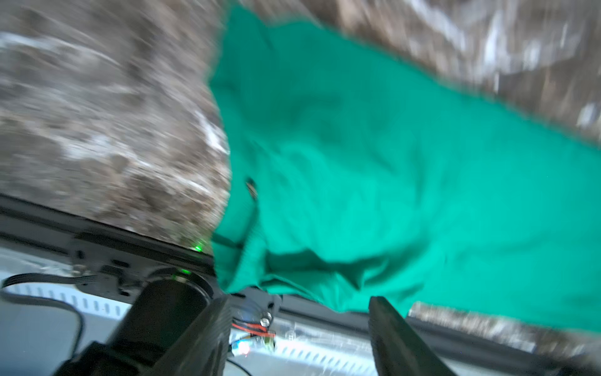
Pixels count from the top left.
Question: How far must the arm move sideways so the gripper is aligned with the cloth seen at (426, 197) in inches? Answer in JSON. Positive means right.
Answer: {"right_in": 3.8}

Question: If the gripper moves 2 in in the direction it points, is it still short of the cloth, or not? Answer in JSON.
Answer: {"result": true}

